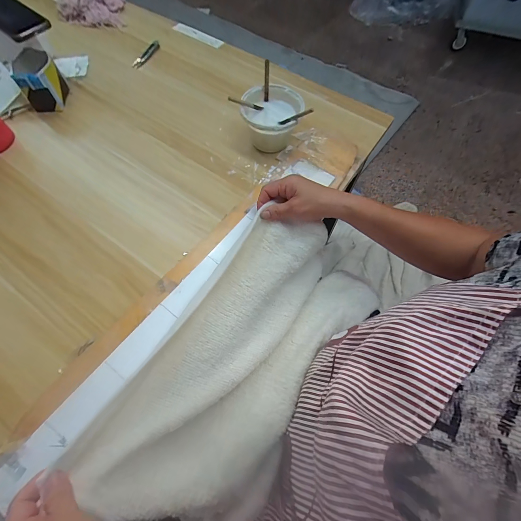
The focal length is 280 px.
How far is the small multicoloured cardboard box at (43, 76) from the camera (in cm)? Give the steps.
Edge pixels: (21, 50), (61, 110)
True span ≈ 14.1 cm
Apparent span = √((61 - 21)² + (110 - 50)²) = 72 px
Distance = focal length · true span / apparent span = 280 · 14.1 / 72 = 54.8 cm
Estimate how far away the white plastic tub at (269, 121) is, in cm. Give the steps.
Edge pixels: (271, 83), (271, 153)
True span ≈ 13.0 cm
Apparent span = 153 - 83 = 70 px
Distance = focal length · true span / apparent span = 280 · 13.0 / 70 = 52.0 cm
